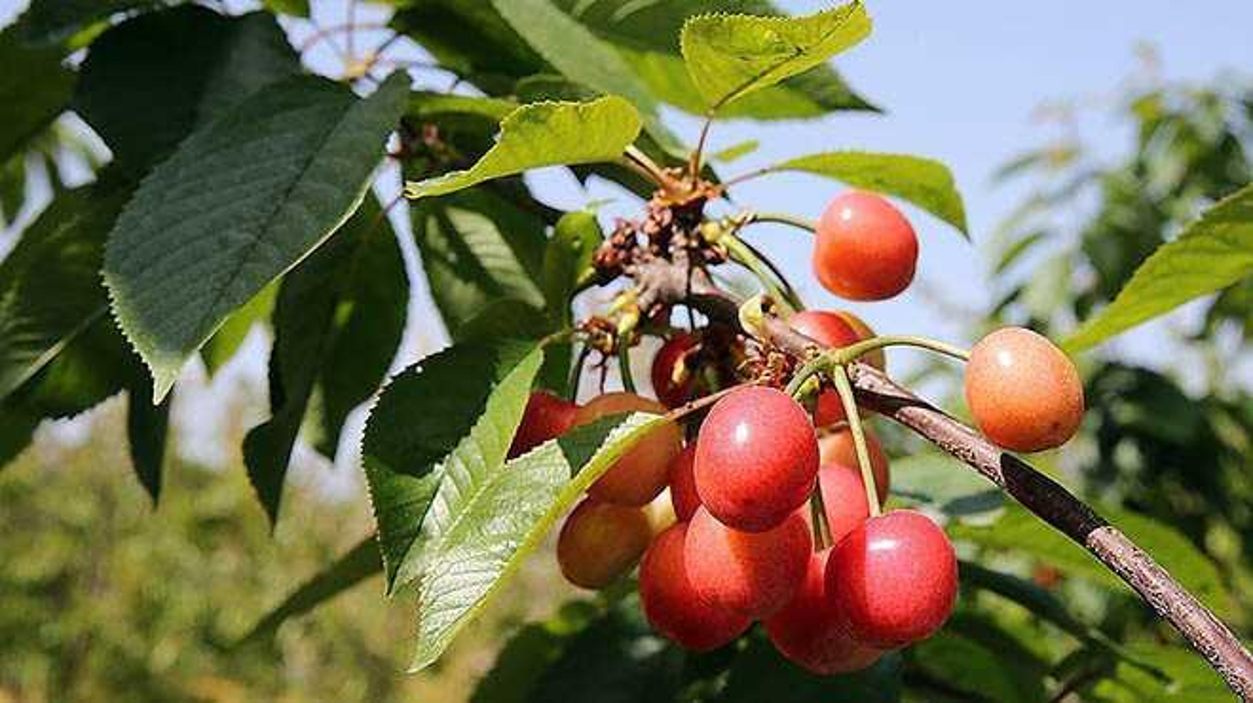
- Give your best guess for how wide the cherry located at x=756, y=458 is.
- ~0.8 inches.
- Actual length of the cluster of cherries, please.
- ~3.2 inches.
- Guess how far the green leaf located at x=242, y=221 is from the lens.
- ~14.3 inches.
